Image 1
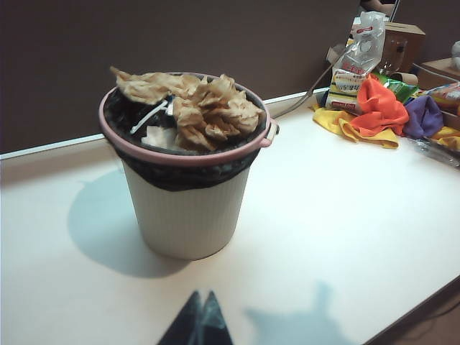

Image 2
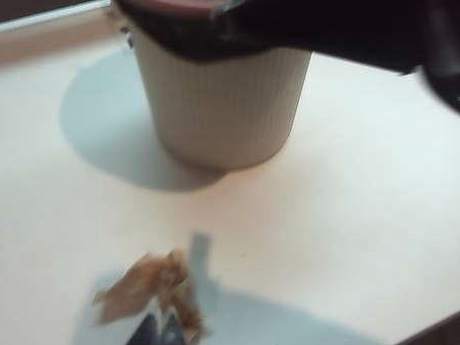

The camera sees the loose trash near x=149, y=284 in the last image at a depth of 18.5 inches.
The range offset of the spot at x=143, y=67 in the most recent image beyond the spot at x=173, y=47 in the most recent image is 3.3 inches.
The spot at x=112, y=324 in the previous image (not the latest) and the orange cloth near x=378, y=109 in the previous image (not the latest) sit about 34.1 inches from each other.
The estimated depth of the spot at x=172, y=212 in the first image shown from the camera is 19.4 inches.
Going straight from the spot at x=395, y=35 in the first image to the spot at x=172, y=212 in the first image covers 35.4 inches.
